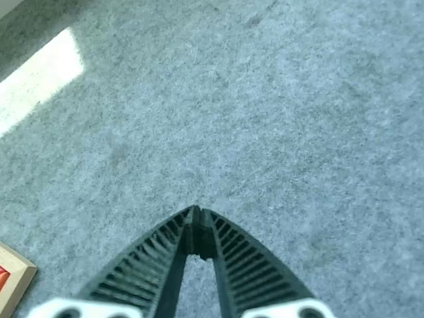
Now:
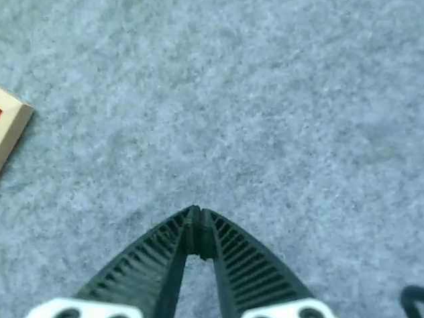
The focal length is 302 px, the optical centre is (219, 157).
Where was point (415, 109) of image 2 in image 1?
[343, 215]
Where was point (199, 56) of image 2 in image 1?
[171, 195]
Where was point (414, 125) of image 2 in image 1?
[345, 227]
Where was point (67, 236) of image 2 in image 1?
out of view
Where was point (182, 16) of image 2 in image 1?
[157, 166]
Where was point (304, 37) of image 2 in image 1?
[248, 170]
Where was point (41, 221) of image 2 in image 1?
out of view
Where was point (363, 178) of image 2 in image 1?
[316, 280]
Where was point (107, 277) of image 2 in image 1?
on the gripper
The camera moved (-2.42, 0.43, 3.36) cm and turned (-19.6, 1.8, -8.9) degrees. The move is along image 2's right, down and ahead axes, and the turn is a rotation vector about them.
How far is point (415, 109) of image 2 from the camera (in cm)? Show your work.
Same point in image 1: (343, 215)
Lens distortion: small
Without the rotation = (343, 215) rotated by (19.6, -1.8, 8.9) degrees = (328, 128)
Disparity in x = 328 − 415 = -87 px
Pixels from centre = 328 − 219 = 109 px
Depth = (focal length × move right − pixels from centre × move ahead) ÷ disparity = (302 × (-2.42) − 109 × 3.36) ÷ (-87) = (-730.84 − 366.24) ÷ (-87) = -1097.08 ÷ (-87) = 12.6 cm
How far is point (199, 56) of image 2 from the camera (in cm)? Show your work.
Same point in image 1: (171, 195)
Lens distortion: small
Without the rotation = (171, 195) rotated by (19.6, -1.8, 8.9) degrees = (163, 82)
Disparity in x = 163 − 199 = -36 px
Pixels from centre = 163 − 219 = -56 px
Depth = (focal length × move right − pixels from centre × move ahead) ÷ disparity = (302 × (-2.42) − (-56) × 3.36) ÷ (-36) = (-730.84 − (-188.16)) ÷ (-36) = -542.68 ÷ (-36) = 15.1 cm
